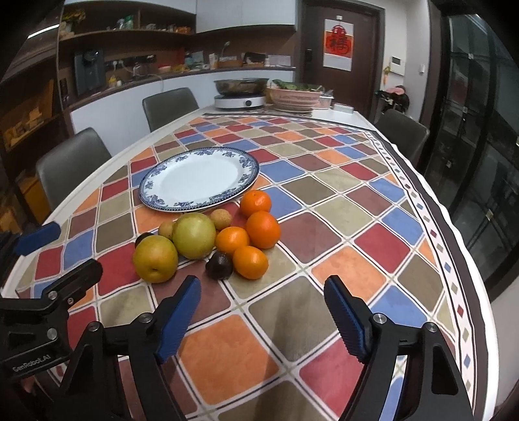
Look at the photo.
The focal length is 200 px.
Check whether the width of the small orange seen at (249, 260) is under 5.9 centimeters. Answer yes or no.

yes

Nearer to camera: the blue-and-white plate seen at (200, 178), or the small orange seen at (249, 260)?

small orange

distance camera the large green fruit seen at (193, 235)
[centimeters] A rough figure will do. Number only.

19

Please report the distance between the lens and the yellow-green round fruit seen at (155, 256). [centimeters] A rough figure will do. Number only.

17

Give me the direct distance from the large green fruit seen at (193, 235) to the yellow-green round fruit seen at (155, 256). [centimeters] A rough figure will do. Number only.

4

